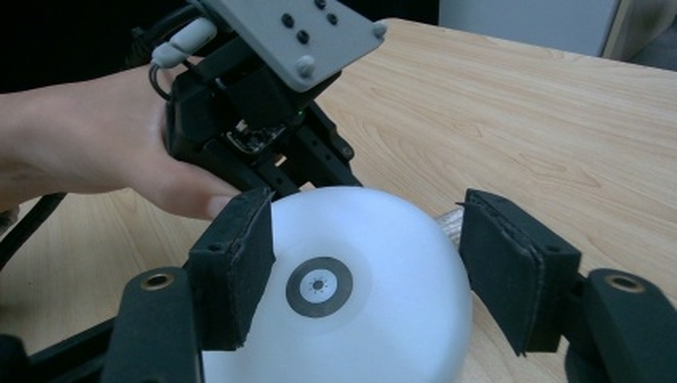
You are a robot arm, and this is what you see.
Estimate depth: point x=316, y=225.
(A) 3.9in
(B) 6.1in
(A) 3.9in
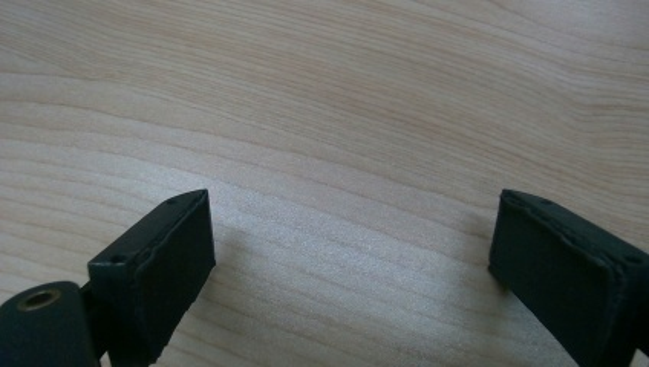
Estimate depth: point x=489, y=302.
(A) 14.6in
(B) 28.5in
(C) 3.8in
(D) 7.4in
(C) 3.8in
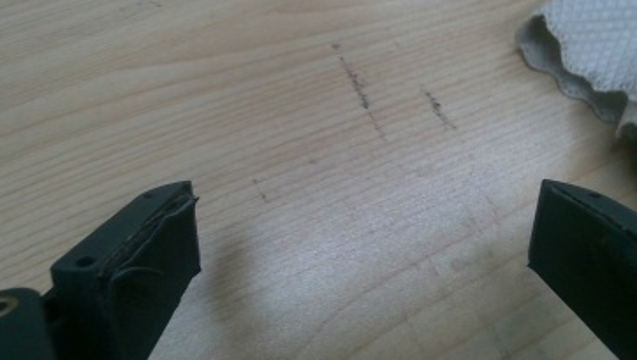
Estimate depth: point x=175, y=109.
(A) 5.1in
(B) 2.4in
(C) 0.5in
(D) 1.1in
(A) 5.1in
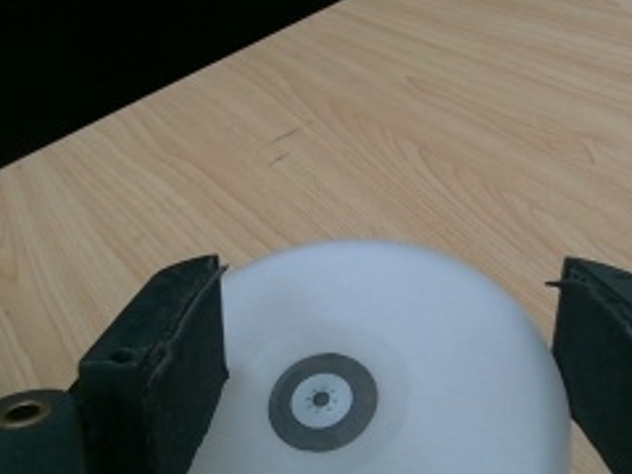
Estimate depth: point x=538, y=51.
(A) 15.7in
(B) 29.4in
(A) 15.7in
